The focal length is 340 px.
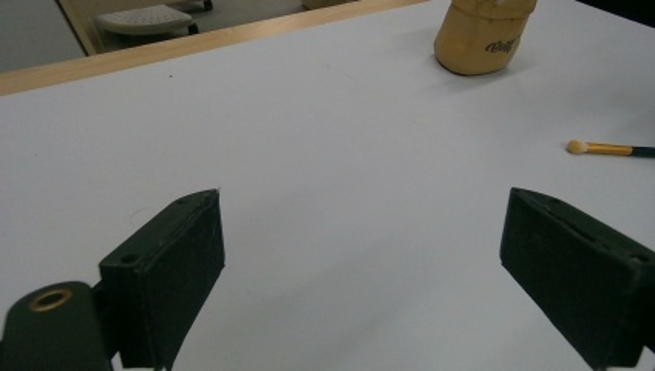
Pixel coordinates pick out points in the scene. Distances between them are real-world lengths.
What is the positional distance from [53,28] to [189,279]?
144.1 cm

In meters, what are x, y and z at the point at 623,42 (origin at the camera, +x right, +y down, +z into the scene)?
(0.372, -0.181, 0.420)

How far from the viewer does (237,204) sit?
235 mm

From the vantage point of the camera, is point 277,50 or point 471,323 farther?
point 277,50

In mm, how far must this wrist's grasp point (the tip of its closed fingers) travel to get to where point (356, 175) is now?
144

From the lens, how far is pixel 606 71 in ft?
1.214

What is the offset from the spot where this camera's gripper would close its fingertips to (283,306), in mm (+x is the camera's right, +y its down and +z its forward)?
(-34, 60, 73)

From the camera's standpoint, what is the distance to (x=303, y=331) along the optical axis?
0.585 feet

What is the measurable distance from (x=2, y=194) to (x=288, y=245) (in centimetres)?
20.9

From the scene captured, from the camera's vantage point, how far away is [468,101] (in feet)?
1.072

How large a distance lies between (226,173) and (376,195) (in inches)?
4.48

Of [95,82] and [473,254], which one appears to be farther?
[95,82]

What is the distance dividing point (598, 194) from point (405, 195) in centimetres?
14.5

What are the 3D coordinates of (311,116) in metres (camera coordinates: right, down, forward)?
(-0.015, -0.063, 0.304)

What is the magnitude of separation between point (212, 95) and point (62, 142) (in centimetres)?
12.9

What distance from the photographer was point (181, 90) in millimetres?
328

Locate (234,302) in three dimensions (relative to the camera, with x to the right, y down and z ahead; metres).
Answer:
(-0.053, 0.065, 0.188)

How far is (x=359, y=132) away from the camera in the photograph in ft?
0.954

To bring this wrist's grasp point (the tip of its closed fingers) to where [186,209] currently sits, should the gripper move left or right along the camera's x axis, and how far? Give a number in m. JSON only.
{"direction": "left", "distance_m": 0.044}

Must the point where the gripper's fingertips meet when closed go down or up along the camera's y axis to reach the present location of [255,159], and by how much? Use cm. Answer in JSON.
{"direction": "up", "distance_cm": 2.8}

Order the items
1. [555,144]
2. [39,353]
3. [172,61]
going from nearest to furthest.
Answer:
[39,353], [555,144], [172,61]

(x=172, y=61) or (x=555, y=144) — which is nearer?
(x=555, y=144)

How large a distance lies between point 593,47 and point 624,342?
1.591ft

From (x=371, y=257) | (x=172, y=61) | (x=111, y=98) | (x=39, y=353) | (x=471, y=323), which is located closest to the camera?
(x=39, y=353)

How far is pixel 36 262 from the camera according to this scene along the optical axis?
20.2 cm

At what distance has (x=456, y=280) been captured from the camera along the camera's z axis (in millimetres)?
200

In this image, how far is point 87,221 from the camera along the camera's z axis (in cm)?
22.3
